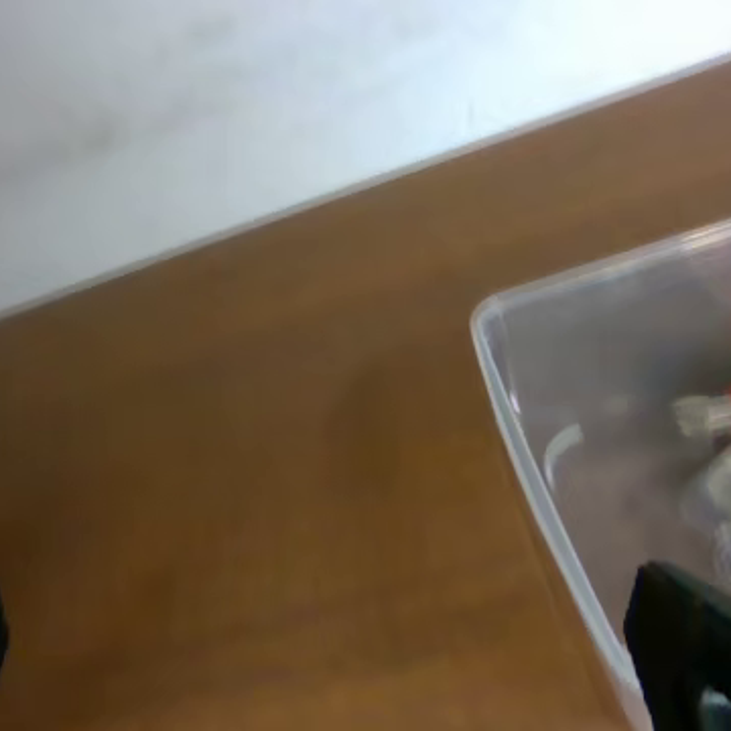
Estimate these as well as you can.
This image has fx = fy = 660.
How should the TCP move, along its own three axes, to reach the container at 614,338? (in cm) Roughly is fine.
15 cm to the right, 6 cm down, 24 cm forward.

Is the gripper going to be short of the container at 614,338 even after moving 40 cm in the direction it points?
No.

